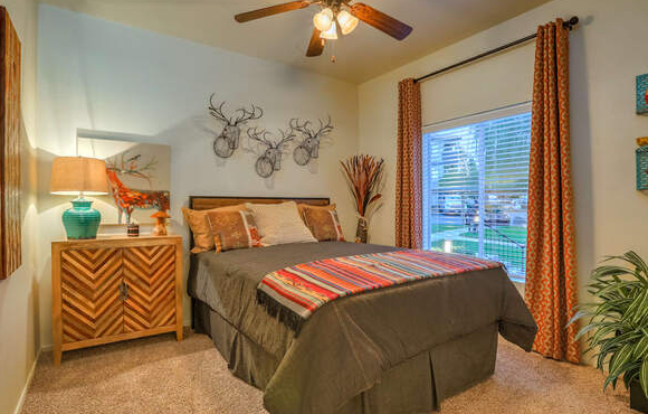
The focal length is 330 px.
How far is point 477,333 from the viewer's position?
2.19 metres

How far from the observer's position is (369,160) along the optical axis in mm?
4305

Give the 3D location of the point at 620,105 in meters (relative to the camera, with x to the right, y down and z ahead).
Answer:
(2.08, -0.71, 2.45)

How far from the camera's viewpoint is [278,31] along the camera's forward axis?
3.11 meters

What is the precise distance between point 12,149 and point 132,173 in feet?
4.32

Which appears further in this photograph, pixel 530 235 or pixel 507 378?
pixel 530 235

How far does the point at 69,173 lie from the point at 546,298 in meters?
3.71

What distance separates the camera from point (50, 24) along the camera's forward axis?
262 centimetres

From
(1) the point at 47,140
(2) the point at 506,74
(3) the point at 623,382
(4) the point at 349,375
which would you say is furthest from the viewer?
(2) the point at 506,74

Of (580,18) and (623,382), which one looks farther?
(580,18)

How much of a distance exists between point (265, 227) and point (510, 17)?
286 centimetres

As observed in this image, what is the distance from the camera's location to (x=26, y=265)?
2.05 metres

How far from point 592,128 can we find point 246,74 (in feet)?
10.3

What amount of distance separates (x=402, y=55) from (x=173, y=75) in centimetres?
241

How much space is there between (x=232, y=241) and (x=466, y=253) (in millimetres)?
2369

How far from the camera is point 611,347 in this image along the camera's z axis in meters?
2.01

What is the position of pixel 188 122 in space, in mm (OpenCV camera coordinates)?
(-1362, -843, 3268)

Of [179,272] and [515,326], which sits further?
[179,272]

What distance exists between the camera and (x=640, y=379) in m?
1.84

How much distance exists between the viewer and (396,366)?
5.76 ft

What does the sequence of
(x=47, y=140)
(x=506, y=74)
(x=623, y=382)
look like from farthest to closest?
1. (x=506, y=74)
2. (x=47, y=140)
3. (x=623, y=382)

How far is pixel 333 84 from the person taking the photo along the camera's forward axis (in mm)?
4352

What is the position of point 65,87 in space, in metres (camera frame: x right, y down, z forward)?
(-2.17, -1.00, 2.69)
